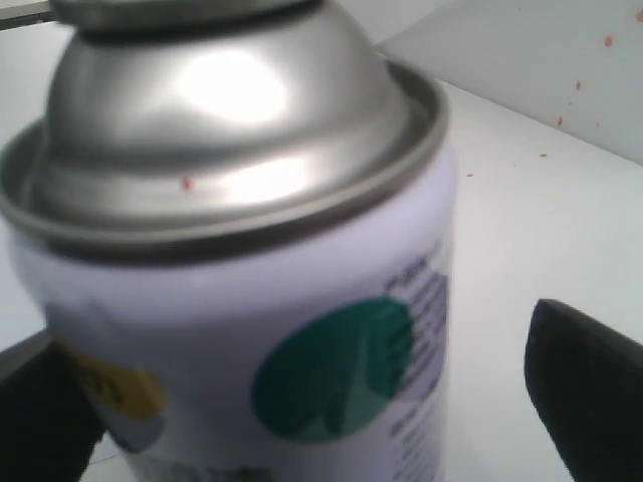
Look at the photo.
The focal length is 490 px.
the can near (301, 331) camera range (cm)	5.0
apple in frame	0
